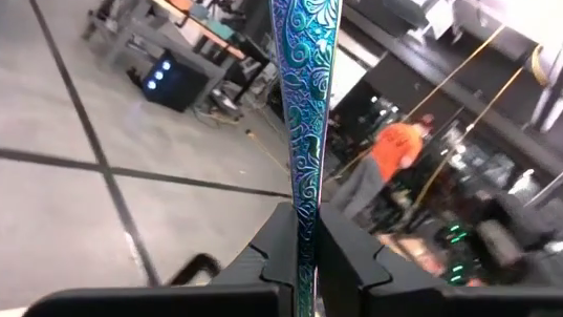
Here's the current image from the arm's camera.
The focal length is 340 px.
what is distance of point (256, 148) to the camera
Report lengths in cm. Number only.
438.2
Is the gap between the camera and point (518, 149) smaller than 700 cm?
yep
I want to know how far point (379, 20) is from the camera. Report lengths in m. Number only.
5.294
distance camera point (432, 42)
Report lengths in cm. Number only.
491.5
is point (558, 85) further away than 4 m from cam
nope
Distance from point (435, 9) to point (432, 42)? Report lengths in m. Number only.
0.470
